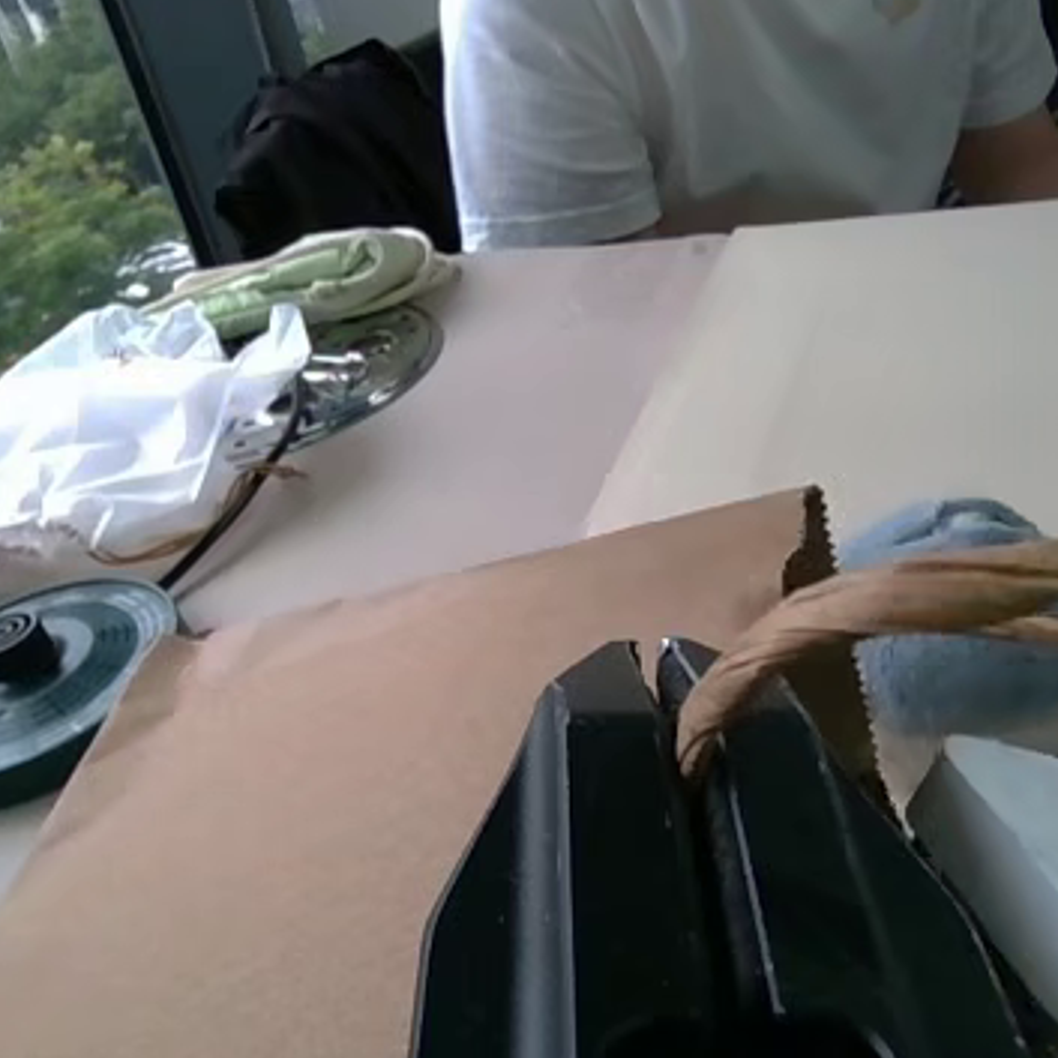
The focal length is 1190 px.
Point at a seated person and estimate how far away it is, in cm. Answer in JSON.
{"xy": [753, 52], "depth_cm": 76.2}
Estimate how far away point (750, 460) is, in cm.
46.5
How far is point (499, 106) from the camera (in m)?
0.783
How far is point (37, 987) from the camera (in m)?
0.142
